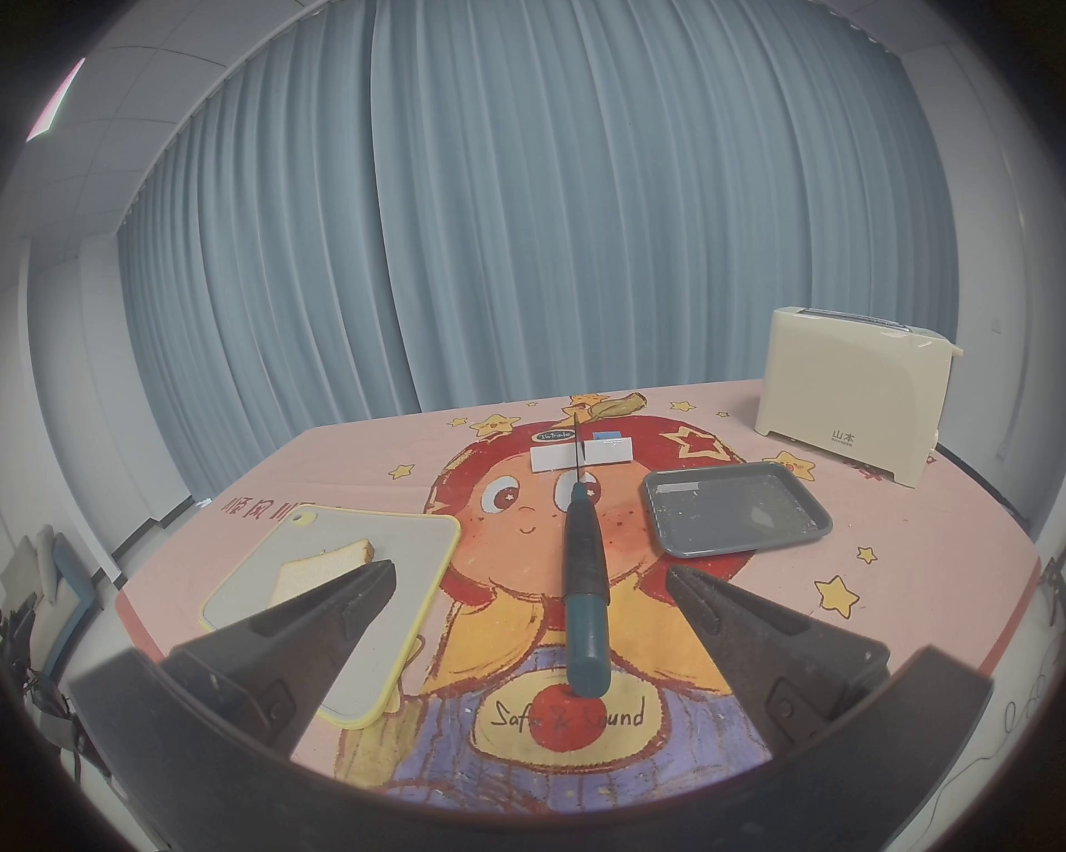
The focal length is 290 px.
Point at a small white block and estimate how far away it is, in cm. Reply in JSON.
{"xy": [548, 456], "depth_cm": 32.6}
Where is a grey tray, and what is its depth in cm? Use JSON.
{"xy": [733, 509], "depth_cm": 21.5}
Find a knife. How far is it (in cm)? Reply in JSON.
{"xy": [584, 566], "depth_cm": 13.9}
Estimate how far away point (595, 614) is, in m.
0.119
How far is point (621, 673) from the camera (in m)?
0.128
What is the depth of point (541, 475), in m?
0.324
